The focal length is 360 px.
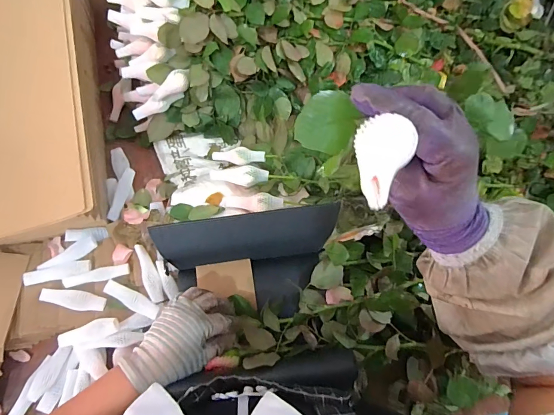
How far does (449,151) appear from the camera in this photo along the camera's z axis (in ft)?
0.792

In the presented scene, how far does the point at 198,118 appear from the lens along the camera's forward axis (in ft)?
2.167

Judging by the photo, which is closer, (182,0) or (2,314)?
(2,314)

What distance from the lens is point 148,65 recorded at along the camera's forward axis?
616 millimetres

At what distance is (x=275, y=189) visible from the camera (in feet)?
1.957

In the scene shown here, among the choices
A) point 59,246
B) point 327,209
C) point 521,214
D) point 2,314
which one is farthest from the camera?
point 59,246

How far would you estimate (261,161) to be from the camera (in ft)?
2.033

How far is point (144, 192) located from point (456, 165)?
535mm

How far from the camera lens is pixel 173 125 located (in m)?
0.669

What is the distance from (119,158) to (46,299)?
26.5cm

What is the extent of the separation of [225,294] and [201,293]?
0.054 meters

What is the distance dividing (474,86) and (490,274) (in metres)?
0.260

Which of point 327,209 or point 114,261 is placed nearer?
point 327,209

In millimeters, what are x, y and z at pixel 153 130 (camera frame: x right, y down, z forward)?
(-232, -144, 660)

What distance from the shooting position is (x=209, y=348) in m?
0.434

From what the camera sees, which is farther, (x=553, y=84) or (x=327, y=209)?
(x=553, y=84)

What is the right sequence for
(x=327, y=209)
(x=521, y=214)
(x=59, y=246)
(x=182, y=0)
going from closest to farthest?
(x=521, y=214), (x=327, y=209), (x=59, y=246), (x=182, y=0)

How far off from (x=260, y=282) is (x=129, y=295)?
21.1cm

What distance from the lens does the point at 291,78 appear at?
0.658m

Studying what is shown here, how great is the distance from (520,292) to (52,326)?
59.8cm

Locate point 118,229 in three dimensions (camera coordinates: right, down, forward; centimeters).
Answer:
(-26.6, 3.6, 58.6)

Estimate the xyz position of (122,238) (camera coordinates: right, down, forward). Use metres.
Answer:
(-0.257, 0.052, 0.582)

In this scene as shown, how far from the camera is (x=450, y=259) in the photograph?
301 millimetres
